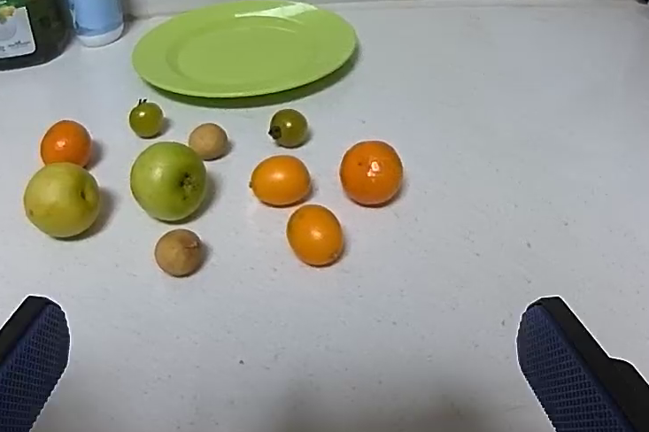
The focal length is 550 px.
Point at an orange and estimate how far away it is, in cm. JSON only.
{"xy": [372, 169], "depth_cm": 33.7}
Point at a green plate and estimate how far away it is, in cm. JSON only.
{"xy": [239, 50], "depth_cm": 54.9}
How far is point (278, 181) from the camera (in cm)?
34.5
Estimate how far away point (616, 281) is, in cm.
28.2
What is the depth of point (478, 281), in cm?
29.5
